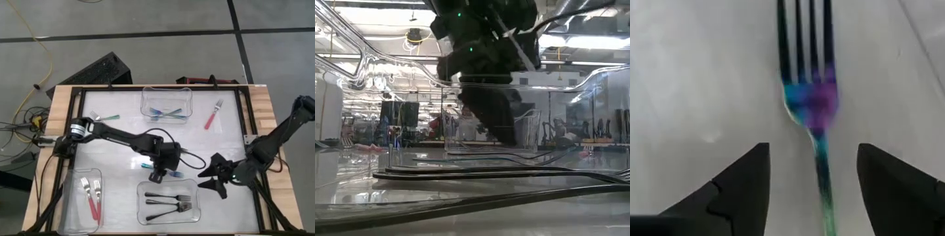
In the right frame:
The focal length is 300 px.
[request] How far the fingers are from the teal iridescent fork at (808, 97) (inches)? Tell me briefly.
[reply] It measures 1.6 inches.
